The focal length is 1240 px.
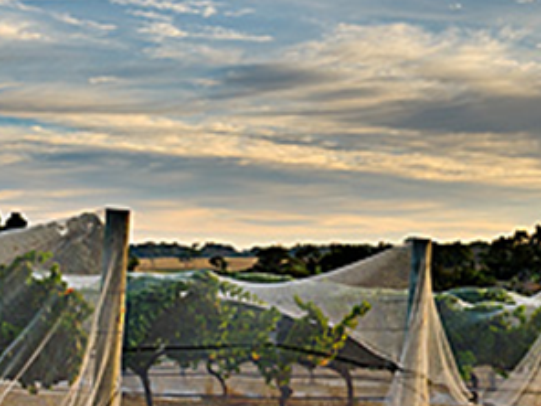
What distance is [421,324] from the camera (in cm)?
1235

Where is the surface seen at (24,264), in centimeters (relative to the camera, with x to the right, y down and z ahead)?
(-163, 41, 815)

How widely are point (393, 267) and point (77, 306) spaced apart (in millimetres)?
4938

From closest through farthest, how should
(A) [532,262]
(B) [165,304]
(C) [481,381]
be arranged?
1. (B) [165,304]
2. (C) [481,381]
3. (A) [532,262]

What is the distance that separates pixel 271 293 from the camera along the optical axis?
12.0 meters

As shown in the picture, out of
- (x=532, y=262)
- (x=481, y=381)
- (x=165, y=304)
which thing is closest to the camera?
(x=165, y=304)

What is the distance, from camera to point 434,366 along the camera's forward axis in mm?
12627

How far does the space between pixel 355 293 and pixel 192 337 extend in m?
1.91

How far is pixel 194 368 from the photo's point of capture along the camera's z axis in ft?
37.7

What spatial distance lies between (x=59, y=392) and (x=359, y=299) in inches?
196

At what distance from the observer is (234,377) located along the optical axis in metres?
11.9

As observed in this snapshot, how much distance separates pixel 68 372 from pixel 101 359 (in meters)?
0.24

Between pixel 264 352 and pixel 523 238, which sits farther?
pixel 523 238

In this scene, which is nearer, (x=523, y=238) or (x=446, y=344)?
(x=446, y=344)

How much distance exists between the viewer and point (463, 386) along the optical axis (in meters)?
13.0

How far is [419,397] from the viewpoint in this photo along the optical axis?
12.2m

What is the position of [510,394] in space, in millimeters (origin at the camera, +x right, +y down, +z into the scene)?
(2506, 2032, 13886)

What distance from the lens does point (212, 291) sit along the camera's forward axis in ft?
37.7

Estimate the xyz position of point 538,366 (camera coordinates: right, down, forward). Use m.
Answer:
(2.87, 1.78, 14.28)

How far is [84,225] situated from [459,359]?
739 centimetres

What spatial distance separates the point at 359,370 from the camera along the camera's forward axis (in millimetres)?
12561

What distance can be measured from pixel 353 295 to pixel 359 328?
0.35 meters
